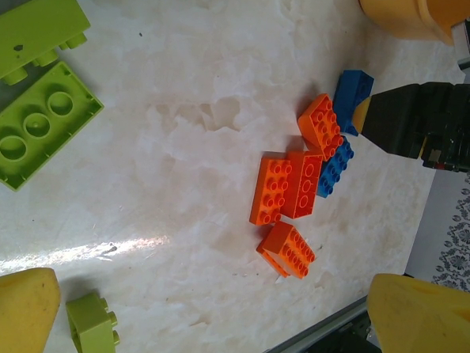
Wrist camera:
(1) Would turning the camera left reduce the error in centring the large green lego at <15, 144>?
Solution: yes
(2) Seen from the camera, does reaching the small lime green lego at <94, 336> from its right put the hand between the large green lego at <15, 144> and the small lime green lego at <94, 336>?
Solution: no
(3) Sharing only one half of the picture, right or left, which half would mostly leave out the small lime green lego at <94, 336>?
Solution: right
